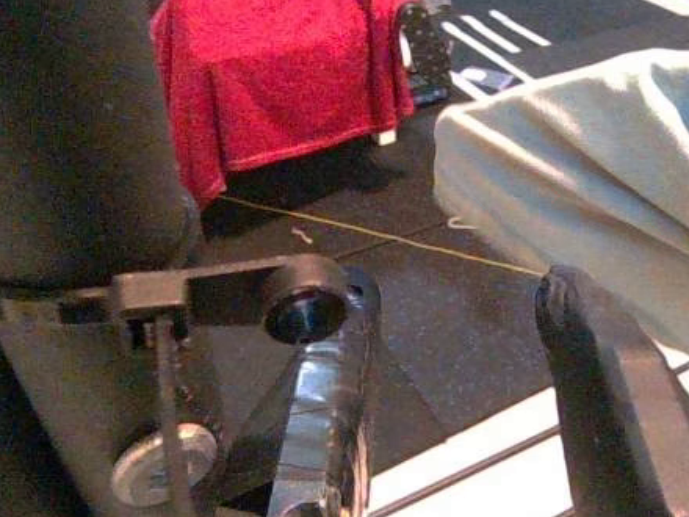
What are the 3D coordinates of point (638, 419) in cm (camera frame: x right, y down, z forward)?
(3.2, 1.8, 6.8)

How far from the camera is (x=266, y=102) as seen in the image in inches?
42.01

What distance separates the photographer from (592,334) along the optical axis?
77mm

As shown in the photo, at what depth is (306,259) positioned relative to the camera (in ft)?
0.24

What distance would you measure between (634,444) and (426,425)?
90.7 cm

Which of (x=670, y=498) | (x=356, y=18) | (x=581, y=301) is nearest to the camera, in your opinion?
(x=670, y=498)

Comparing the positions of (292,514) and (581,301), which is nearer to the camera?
(292,514)

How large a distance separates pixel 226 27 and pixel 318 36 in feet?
0.50

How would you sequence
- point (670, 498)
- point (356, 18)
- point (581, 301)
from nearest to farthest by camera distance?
point (670, 498)
point (581, 301)
point (356, 18)

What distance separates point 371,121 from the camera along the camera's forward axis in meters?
1.19

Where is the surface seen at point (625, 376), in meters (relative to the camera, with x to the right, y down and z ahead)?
(0.033, 0.014, 0.072)

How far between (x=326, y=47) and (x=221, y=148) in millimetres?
248

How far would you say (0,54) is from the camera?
8.0 centimetres

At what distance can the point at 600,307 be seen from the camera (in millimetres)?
82

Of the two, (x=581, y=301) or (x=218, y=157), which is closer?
(x=581, y=301)

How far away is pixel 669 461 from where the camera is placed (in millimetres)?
65

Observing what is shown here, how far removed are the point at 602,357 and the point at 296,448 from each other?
0.123ft

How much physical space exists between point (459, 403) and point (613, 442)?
92.7 centimetres

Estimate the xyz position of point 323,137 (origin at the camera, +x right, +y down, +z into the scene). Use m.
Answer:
(-0.037, -0.220, 1.139)

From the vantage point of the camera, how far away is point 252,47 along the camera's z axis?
1033 millimetres

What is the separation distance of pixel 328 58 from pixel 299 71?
0.05m

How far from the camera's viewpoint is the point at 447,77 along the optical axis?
116.0 centimetres
